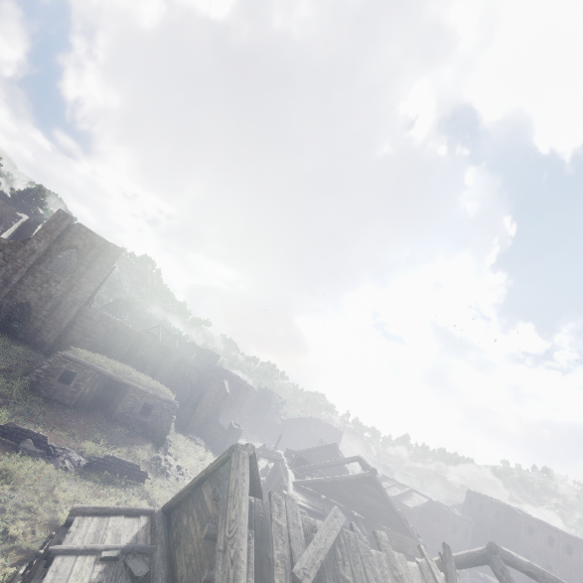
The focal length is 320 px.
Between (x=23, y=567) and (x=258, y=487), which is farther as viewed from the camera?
(x=23, y=567)

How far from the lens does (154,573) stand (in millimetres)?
7037

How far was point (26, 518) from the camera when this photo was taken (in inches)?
458

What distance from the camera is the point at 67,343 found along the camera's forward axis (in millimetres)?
27761

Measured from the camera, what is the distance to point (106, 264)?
29.7 meters

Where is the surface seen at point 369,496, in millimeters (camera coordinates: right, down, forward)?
(4910, 12836, 19359)

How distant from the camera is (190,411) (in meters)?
32.4

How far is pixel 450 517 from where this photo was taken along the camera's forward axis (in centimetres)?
3173

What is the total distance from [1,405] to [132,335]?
1467cm

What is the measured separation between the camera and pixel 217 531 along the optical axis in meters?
5.73

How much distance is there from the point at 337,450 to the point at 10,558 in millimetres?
27059

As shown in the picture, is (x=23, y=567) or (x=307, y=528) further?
(x=23, y=567)

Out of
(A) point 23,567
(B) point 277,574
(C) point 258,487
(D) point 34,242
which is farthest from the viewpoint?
(D) point 34,242

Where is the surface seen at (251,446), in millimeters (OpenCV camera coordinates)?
(-970, 3838, 7718)

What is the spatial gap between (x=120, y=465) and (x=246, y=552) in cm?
1496

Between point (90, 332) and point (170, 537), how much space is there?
25155mm

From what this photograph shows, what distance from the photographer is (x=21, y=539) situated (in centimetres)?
1079

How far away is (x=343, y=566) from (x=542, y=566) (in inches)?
1751

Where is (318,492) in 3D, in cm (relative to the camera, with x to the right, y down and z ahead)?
(168, 1252, 1932)

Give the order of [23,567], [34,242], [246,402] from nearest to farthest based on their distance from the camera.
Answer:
[23,567] < [34,242] < [246,402]

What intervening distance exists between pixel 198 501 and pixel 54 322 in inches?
1033

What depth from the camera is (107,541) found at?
8057mm

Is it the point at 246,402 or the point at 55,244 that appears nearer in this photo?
the point at 55,244
